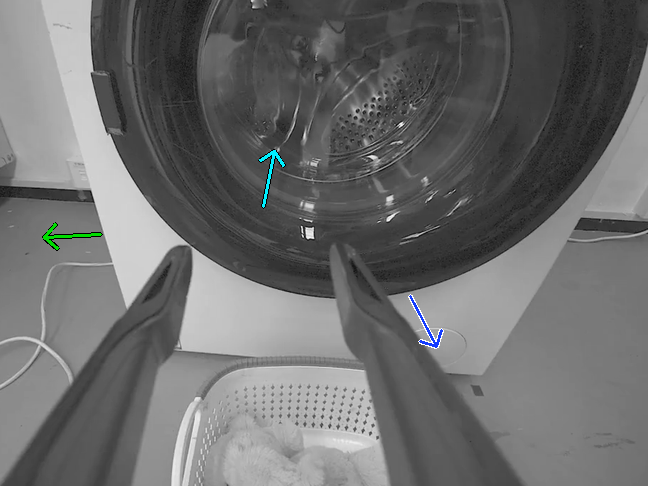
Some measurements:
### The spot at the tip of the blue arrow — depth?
577mm.

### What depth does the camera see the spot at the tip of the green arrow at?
841mm.

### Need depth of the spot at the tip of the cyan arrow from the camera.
418mm.

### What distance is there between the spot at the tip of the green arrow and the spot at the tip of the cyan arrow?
828mm.

